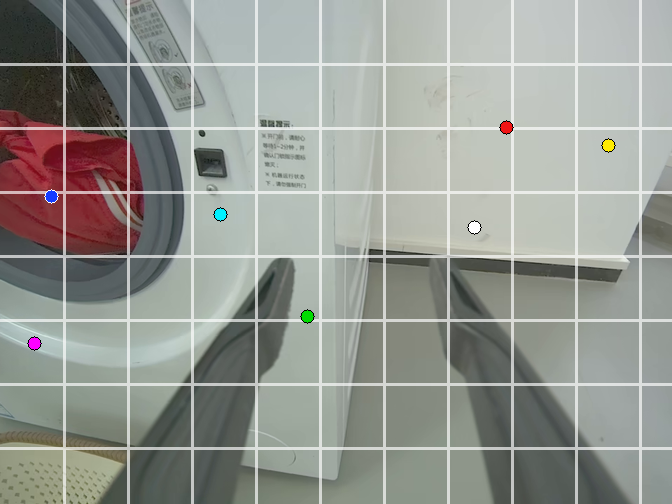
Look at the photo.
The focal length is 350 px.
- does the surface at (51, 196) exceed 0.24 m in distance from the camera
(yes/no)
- yes
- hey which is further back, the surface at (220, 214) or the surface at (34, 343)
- the surface at (34, 343)
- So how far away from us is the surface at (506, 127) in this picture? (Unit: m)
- approx. 0.744 m
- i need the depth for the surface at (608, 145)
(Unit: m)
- approx. 0.716 m
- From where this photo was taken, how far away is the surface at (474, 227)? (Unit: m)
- approx. 0.886 m
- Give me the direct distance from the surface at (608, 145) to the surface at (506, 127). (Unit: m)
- approx. 0.230 m
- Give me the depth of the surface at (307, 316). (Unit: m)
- approx. 0.321 m
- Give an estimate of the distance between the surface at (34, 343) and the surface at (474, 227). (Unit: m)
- approx. 0.880 m
